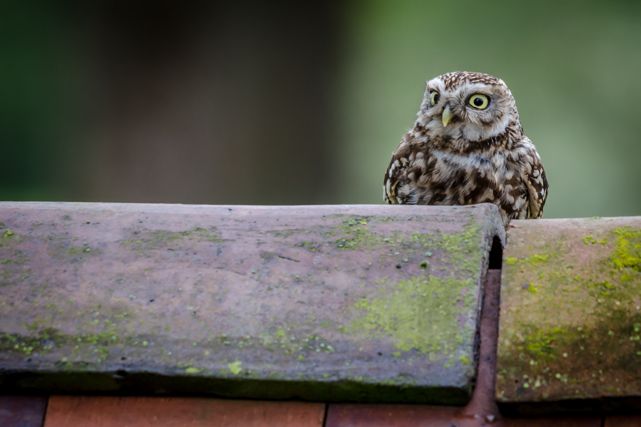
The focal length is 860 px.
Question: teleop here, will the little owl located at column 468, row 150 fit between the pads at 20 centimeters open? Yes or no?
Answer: yes

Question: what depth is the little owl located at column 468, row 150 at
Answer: Its depth is about 66.1 centimeters.

